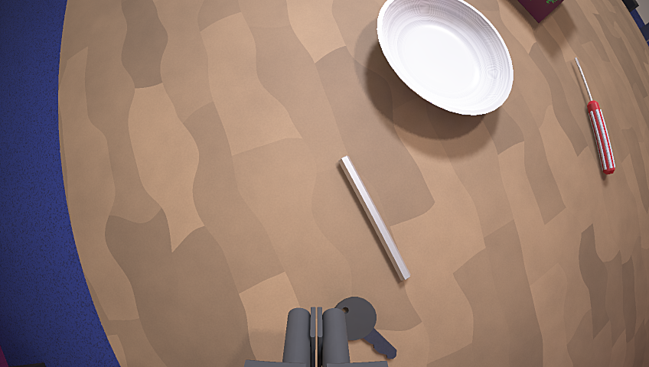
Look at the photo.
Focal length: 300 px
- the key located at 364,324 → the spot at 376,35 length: 18 centimetres
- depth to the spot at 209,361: 14 centimetres
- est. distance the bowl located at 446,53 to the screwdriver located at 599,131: 17 centimetres
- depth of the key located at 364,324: 15 centimetres
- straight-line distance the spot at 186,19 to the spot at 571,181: 32 centimetres
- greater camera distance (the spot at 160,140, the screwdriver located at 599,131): The screwdriver located at 599,131
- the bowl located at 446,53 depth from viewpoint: 18 centimetres
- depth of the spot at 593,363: 16 centimetres
